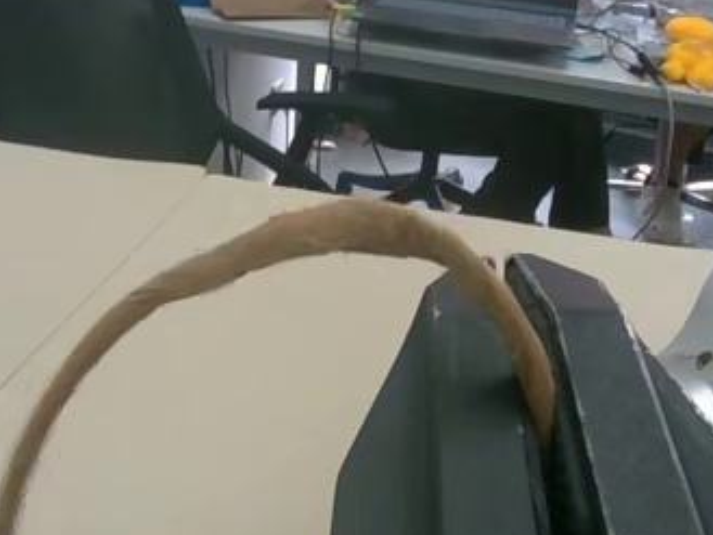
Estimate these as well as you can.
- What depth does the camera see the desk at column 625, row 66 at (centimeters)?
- Around 113.0 cm.
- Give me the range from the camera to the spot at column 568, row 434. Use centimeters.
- Around 6.5 cm.
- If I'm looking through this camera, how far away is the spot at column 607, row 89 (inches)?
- Around 42.3 in.
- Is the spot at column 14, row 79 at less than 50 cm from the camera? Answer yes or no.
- No.
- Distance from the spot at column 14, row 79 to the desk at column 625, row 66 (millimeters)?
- Around 778 mm.
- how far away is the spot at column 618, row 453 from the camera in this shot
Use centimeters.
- Around 6.3 cm.
